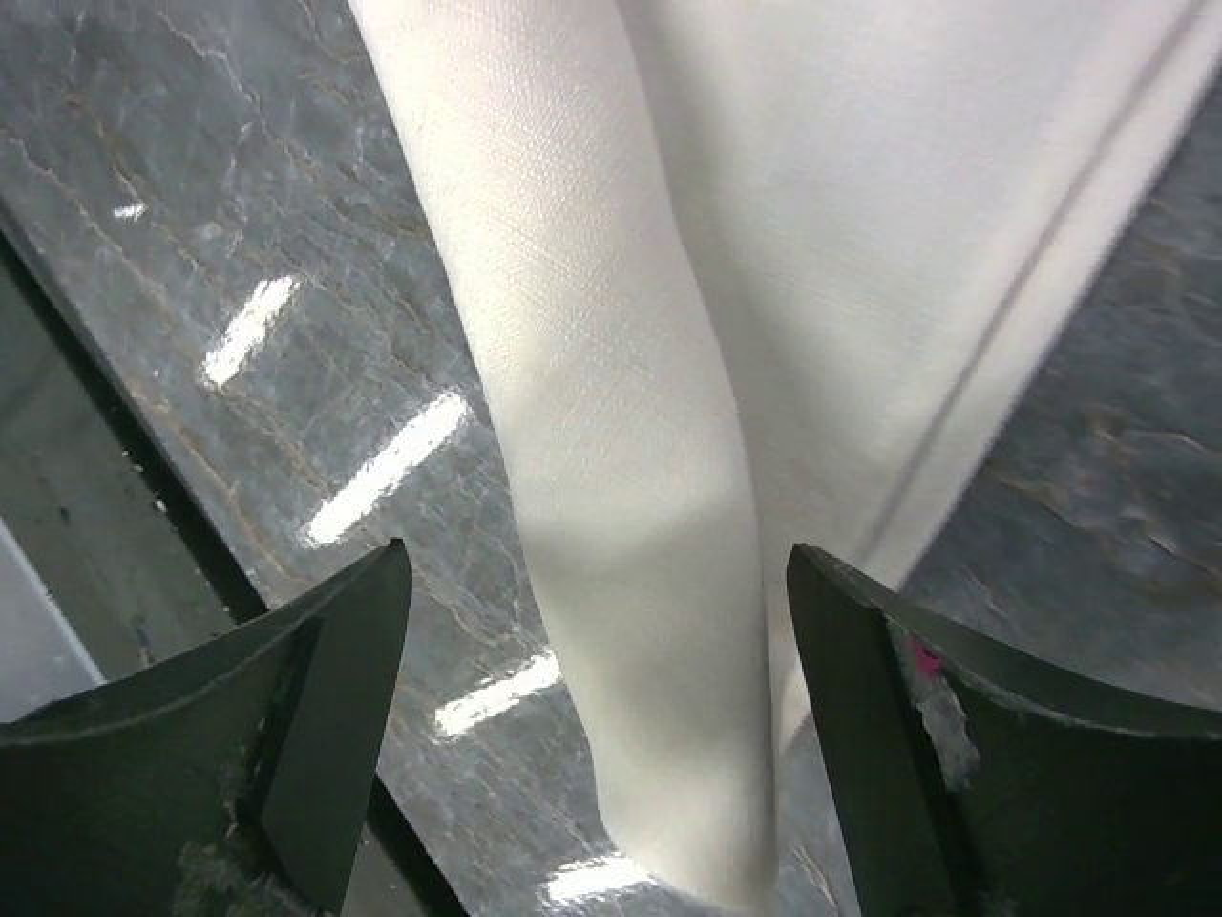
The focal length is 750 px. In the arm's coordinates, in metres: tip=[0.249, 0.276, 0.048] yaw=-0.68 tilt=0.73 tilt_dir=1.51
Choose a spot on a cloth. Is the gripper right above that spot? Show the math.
Cloth: at (770, 249)
Where the gripper would land: (597, 564)
Gap right in the picture ≈ 0.022 m
Gap up in the picture ≈ 0.060 m
Picture right, in the arm's axes = (cos(yaw), sin(yaw)) = (cos(-0.68), sin(-0.68)) = (0.778, -0.629)
Picture up, in the arm's axes = (-sin(yaw), cos(yaw)) = (0.629, 0.778)
Move = gap right * picture right + gap up * picture up = 0.022 * (0.778, -0.629) + 0.060 * (0.629, 0.778) = (0.055, 0.033) m
Target = tip + move = (0.249, 0.276) + (0.055, 0.033) = (0.304, 0.309) m
Length of the move = sqrt(0.055^2 + 0.033^2) = 0.064 m
Lined up (within 0.02 m)? 0.064 >= 0.02, so no
